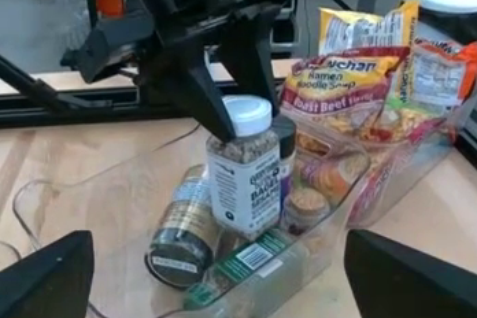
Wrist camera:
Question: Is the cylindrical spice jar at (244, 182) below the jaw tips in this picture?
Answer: No.

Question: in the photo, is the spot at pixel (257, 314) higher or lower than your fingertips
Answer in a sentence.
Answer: The spot at pixel (257, 314) is lower in the photo.

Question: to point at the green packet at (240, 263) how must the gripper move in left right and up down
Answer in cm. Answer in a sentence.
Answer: Lining up the fingers on the green packet at (240, 263) means moving them 4.0 centimeters right and 13.4 centimeters down.

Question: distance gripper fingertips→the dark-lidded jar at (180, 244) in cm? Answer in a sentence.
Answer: Measured from the fingertips, the dark-lidded jar at (180, 244) is 25.3 centimeters away.

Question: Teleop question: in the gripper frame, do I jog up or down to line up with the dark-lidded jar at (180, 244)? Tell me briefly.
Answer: Move the gripper down.

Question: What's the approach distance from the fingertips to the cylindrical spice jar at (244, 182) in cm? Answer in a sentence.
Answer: Looking down the gripper's axis, the fingertips are behind the cylindrical spice jar at (244, 182) by 19.9 centimeters.

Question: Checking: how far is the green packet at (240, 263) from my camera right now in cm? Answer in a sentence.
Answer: From the viewpoint of this photo, the green packet at (240, 263) is 34.6 centimeters away.

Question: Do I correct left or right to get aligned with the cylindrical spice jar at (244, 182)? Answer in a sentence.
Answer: To line up with the cylindrical spice jar at (244, 182), the gripper must shift right.

